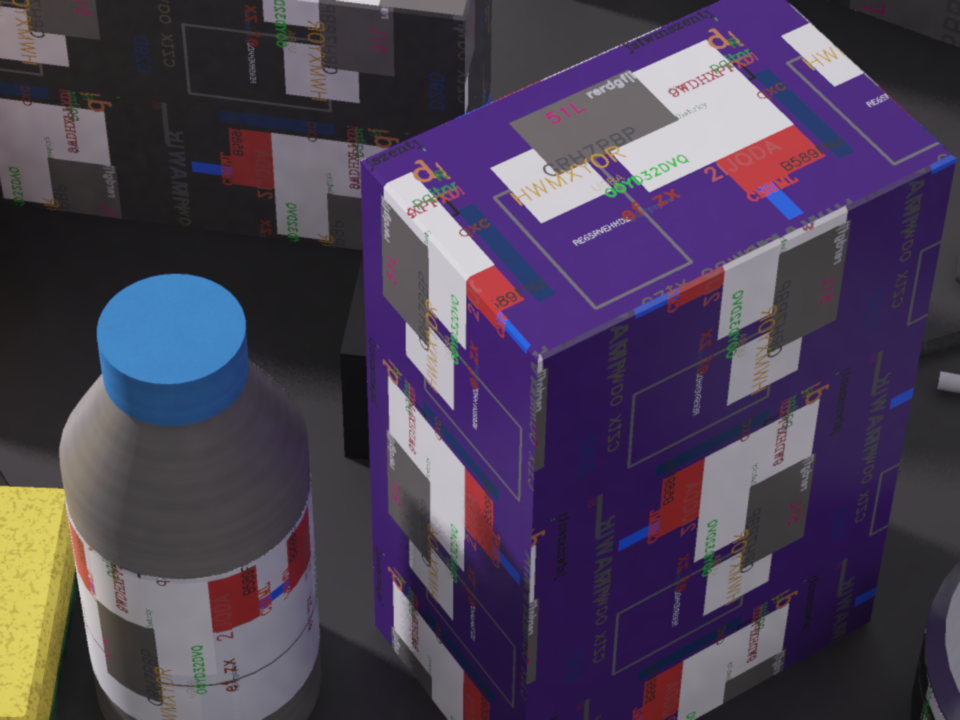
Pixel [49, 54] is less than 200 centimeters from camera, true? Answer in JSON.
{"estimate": true}
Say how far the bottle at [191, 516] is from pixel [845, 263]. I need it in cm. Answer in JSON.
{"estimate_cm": 14.3}
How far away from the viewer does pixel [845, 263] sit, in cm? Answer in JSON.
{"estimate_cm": 56.7}
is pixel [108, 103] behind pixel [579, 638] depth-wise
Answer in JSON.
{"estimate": true}
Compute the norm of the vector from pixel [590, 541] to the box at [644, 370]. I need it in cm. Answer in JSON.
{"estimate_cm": 4.7}
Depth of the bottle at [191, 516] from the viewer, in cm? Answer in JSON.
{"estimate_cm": 58.6}
